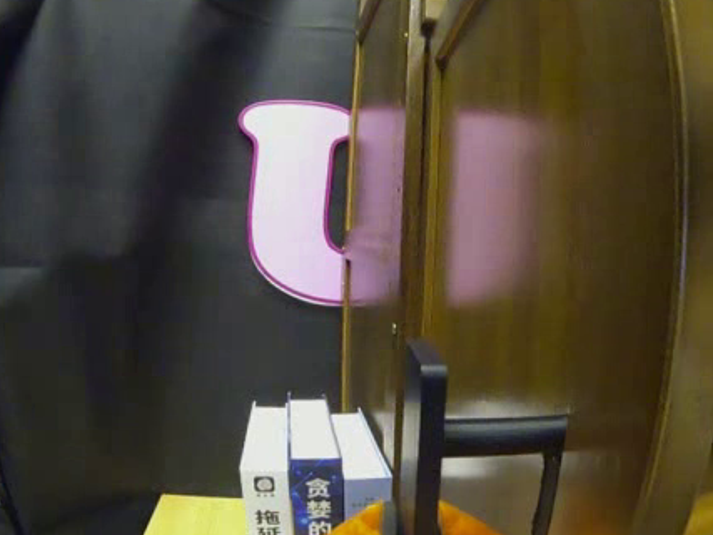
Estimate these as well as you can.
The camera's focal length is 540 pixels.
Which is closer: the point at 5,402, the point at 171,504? the point at 5,402
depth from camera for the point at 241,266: ~0.673 m
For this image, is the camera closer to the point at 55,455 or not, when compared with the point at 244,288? yep
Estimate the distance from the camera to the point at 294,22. ~0.647 m
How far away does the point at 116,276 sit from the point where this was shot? ~0.567 m
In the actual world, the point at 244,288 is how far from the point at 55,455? ~0.335 m
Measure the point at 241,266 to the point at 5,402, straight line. ~0.344 m
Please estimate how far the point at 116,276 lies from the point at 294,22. ~0.426 m
